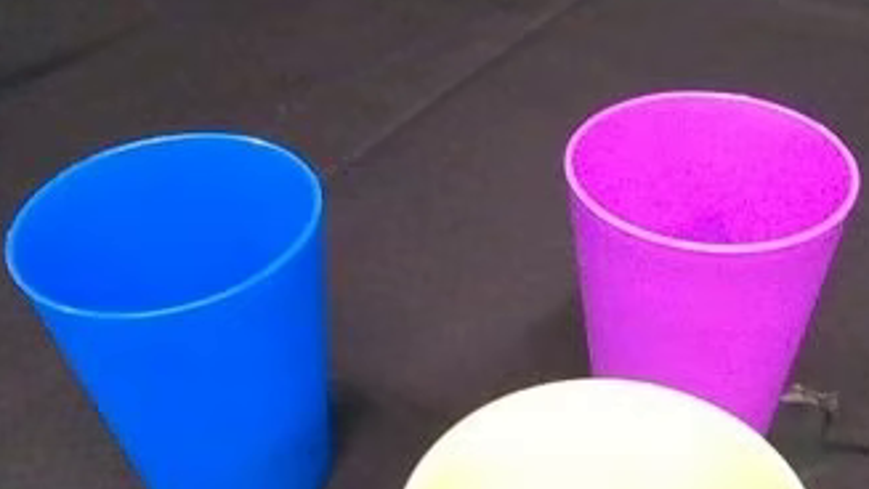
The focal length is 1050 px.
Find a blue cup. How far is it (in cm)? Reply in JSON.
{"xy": [166, 256], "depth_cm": 25.1}
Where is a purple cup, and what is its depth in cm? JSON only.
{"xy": [710, 197], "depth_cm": 26.6}
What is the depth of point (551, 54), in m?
0.439
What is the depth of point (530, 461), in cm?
17.4
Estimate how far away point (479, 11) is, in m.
0.470
